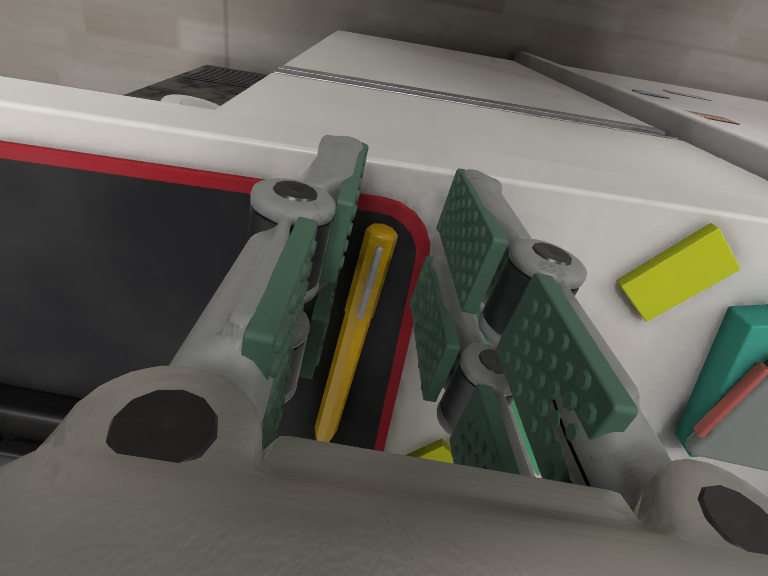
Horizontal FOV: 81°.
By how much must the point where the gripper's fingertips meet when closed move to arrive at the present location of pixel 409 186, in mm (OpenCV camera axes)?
(6, -26, 23)

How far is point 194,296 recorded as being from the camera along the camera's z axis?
17.2 centimetres

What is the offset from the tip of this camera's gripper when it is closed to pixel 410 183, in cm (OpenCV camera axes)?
(0.7, -2.7, 2.3)

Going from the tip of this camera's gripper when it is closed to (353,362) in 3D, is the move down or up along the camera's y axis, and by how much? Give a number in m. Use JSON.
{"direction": "down", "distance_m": 0.037}

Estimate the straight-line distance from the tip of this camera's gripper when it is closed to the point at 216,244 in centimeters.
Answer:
6.9

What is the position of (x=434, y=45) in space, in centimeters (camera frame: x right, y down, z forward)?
(9.1, -43.5, 81.4)

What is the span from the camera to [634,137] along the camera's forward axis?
0.33 m

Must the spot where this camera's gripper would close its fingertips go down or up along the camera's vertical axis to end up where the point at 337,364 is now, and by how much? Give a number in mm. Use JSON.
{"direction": "down", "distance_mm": 38}

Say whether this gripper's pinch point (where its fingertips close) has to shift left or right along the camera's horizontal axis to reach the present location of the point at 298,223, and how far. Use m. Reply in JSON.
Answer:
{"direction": "left", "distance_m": 0.017}

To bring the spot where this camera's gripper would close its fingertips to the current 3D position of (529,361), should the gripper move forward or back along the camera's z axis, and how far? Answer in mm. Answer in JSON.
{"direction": "back", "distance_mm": 48}

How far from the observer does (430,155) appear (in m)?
0.16

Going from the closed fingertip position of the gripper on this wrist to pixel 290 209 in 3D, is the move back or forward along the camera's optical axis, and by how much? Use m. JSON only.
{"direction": "back", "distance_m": 0.050}

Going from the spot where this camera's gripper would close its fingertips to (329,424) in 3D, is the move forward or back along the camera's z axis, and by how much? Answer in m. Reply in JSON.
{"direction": "forward", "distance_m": 0.067}

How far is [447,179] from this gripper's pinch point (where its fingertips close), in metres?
0.04

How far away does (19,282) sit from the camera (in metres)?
0.17

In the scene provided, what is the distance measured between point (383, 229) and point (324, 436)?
10.1 cm

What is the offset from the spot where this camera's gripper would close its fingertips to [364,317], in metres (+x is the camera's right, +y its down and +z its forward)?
(-0.009, 0.019, 0.036)

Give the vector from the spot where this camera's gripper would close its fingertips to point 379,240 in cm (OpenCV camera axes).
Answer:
(-0.4, -0.7, 1.9)
